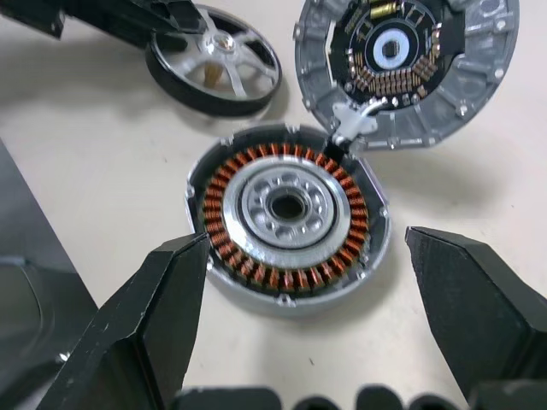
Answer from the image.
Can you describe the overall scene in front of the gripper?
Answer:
A disassembled round motor lies on a pale work surface, with its ring of coils exposed. A round grey cover holding a circuit board is at the upper right, and a spoked wheel-like part with a black rim is at the upper left. Black gripper fingers reach in from both lower sides.
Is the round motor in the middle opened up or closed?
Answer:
Opened up
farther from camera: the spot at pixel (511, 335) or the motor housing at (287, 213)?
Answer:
motor housing at (287, 213)
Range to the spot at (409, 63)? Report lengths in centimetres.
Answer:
14.8
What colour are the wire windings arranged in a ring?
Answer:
The windings are a copper-orange colour.
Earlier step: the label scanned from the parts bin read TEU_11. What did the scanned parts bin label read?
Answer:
TEU_11
